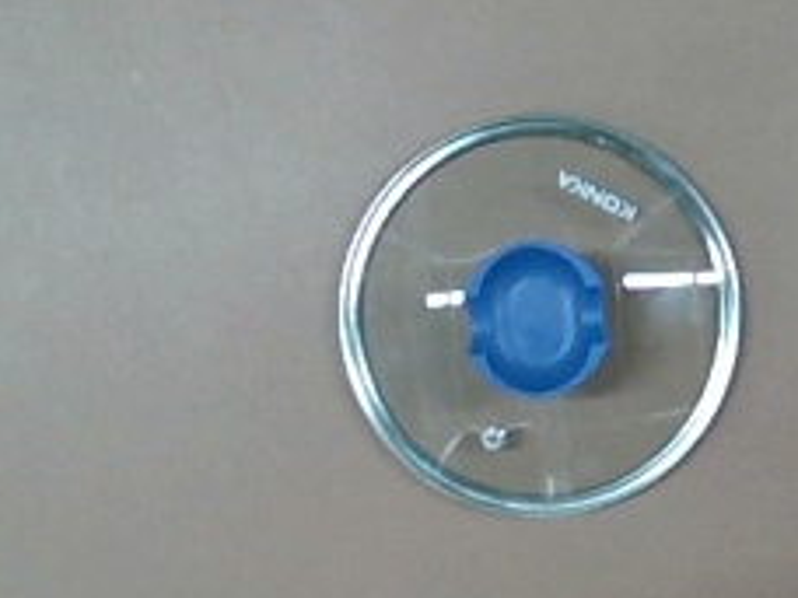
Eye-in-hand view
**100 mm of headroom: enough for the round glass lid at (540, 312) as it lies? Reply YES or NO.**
YES

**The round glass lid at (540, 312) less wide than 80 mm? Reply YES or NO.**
NO

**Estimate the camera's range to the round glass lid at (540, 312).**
That's 537 mm.

